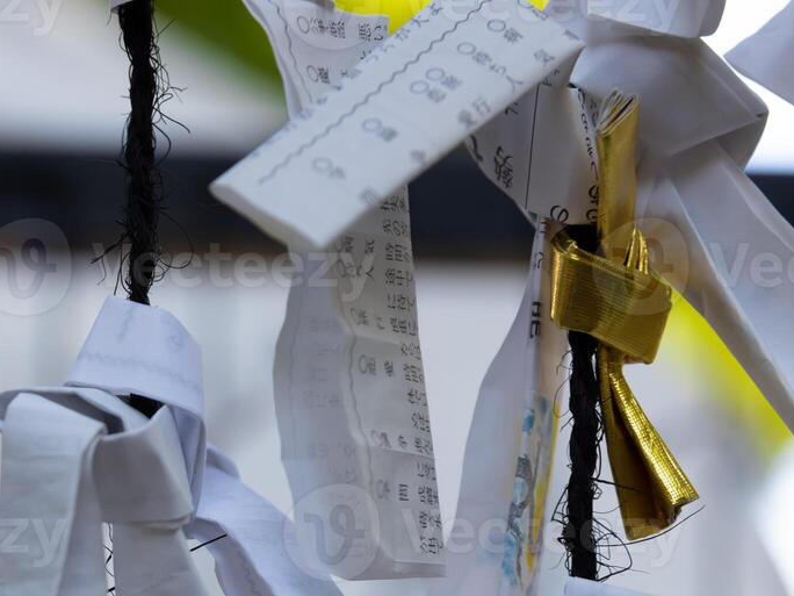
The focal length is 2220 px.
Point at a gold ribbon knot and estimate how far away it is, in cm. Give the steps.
Location: (621, 327)
Opposite edges: (607, 101), (644, 535)
Size in pixels = sqrt((644 - 607)^2 + (535 - 101)^2) = 436 px
Actual size: about 5.2 cm
Depth = focal length * actual size / size in pixels = 2220 * 5.2 / 436 = 26.5 cm
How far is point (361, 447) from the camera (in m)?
0.250
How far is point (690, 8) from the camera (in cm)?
26.2
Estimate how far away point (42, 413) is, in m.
0.244
